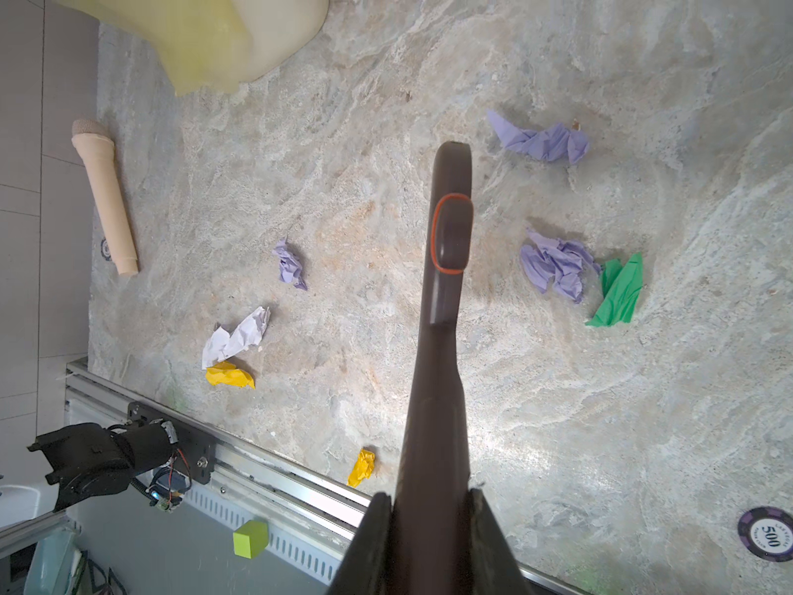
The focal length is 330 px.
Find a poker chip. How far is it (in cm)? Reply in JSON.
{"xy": [771, 531], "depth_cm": 26.5}
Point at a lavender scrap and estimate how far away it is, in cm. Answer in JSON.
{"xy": [292, 271], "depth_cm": 40.4}
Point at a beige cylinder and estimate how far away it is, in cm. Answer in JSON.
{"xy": [94, 145], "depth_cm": 53.2}
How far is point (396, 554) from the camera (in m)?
0.074
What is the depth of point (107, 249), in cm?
58.2
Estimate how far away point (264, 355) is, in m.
0.459
